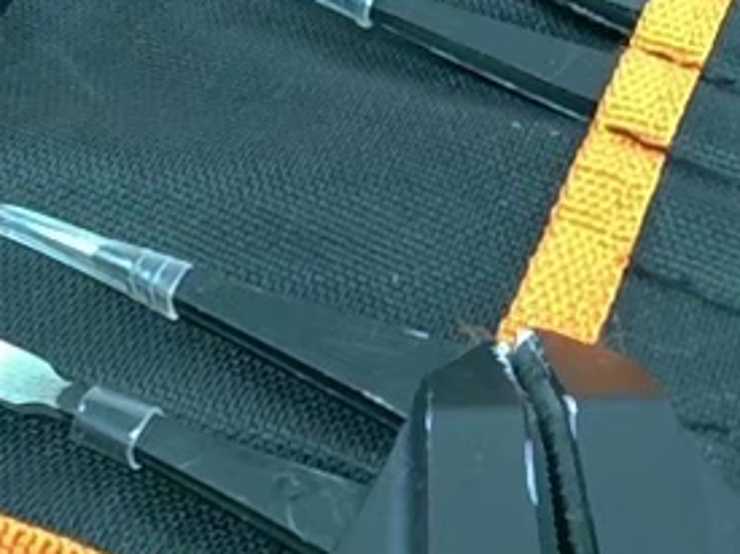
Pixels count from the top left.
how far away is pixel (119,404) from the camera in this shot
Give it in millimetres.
About 99 millimetres.
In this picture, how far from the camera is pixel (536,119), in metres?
About 0.120 metres.
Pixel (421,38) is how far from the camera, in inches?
About 5.0 inches.
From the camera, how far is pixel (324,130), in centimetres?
About 12.0 centimetres.
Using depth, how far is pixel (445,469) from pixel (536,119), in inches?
About 2.2 inches.
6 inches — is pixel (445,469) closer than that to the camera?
Yes.
